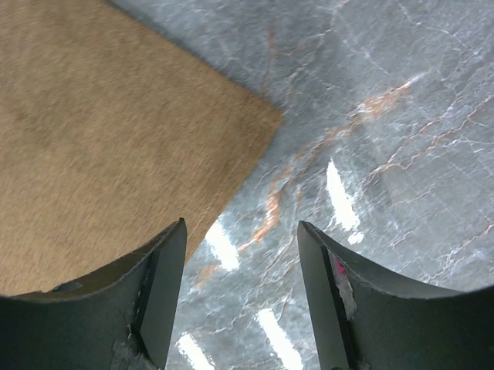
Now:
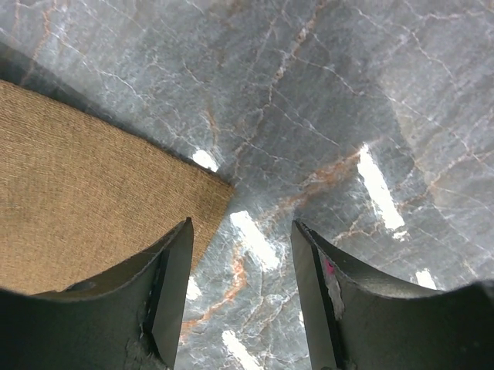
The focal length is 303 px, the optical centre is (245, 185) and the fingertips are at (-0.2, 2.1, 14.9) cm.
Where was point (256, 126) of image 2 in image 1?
[314, 52]
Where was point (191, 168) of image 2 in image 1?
[243, 92]
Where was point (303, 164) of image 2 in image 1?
[354, 93]
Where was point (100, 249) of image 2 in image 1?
[124, 184]
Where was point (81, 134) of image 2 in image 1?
[129, 46]
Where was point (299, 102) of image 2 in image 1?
[359, 29]
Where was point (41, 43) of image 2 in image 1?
out of view
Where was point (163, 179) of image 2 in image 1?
[209, 104]
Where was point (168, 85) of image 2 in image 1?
[231, 2]
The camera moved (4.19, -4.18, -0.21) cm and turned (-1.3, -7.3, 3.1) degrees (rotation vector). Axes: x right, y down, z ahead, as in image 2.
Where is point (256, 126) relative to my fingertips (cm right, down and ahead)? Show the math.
In image 1: (314, 52)
Lens distortion: small
With the camera's turn undone = (314, 52) rotated by (1.3, 7.3, -3.1) degrees = (349, 34)
Parallax in x = 349 - 256 = 93 px
Pixels from centre = 349 - 245 = 104 px
Depth = (focal length * move right - pixels from centre * move ahead) / parallax = (303 * 4.19 - 104 * (-0.21)) / 93 = (1269.57 - (-21.84)) / 93 = 1291.41 / 93 = 13.9 cm
Right of the camera = (x - centre x) * depth / focal length = (256 - 245) * 13.9 / 303 = 0.5 cm
Down from the camera = (y - centre y) * depth / focal length = (126 - 185) * 13.9 / 303 = -2.7 cm
Offset = (right, down, depth) - fingertips = (0.5, -2.7, 13.9) - (-0.2, 2.1, 14.9) = (0.7, -4.8, -1.0) cm
Is that point where the fingertips would close? no
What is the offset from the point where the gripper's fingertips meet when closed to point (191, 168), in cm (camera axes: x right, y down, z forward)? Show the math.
In image 1: (243, 92)
Lens distortion: small
With the camera's turn undone = (243, 92) rotated by (1.3, 7.3, -3.1) degrees = (277, 83)
Parallax in x = 277 - 191 = 86 px
Pixels from centre = 277 - 245 = 32 px
Depth = (focal length * move right - pixels from centre * move ahead) / parallax = (303 * 4.19 - 32 * (-0.21)) / 86 = (1269.57 - (-6.72)) / 86 = 1276.29 / 86 = 14.8 cm
Right of the camera = (x - centre x) * depth / focal length = (191 - 245) * 14.8 / 303 = -2.6 cm
Down from the camera = (y - centre y) * depth / focal length = (168 - 185) * 14.8 / 303 = -0.8 cm
Offset = (right, down, depth) - fingertips = (-2.6, -0.8, 14.8) - (-0.2, 2.1, 14.9) = (-2.4, -2.9, -0.1) cm
Is that point where the fingertips would close? no
